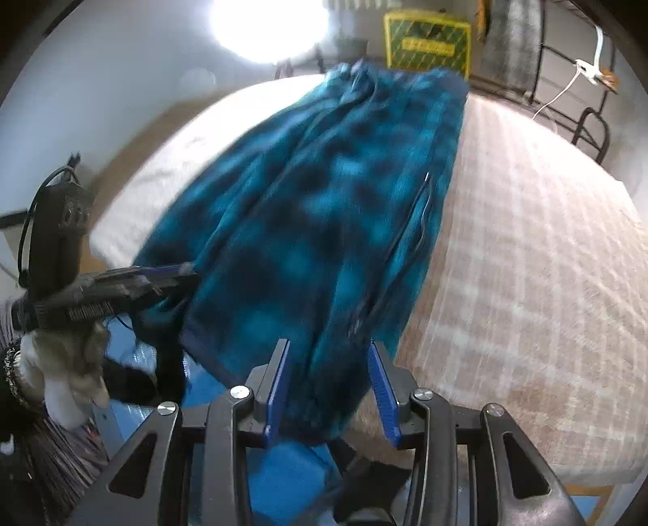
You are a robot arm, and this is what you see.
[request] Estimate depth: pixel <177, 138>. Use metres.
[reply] 0.441 m.
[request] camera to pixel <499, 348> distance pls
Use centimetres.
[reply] 14.7 cm.
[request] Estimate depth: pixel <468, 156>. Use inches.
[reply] 9.8 in.
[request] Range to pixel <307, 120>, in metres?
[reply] 0.267 m.
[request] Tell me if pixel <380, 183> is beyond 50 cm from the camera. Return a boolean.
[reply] False
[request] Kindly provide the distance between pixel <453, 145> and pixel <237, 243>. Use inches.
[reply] 10.2 in.
